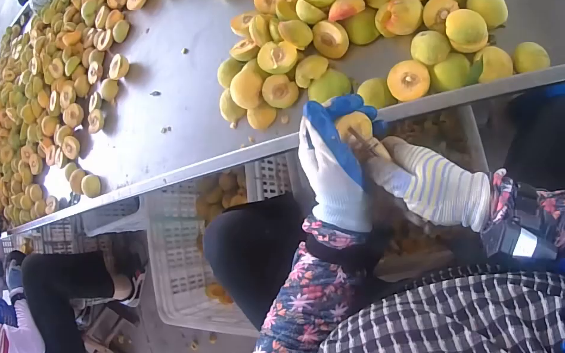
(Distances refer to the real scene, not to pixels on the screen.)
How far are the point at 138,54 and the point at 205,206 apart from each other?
472 mm

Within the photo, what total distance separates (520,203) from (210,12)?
26.42 inches

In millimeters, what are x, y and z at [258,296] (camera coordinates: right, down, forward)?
(-39, 174, 516)

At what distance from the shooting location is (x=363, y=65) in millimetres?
537

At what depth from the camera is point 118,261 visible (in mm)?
1257

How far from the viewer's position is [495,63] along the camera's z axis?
40.3 cm

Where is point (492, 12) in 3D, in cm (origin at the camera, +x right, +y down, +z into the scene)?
(28.7, -23.7, 41.7)

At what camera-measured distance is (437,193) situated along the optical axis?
0.313m

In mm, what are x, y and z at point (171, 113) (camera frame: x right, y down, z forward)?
(-229, -124, 713)

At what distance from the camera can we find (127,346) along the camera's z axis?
137.6 centimetres

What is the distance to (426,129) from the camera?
740mm

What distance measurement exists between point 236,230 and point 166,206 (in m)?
0.548

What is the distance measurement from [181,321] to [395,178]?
733 mm

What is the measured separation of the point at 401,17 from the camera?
1.458 ft

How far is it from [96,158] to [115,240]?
544mm

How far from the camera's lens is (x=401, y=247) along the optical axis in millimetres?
664

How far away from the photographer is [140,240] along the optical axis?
1333mm
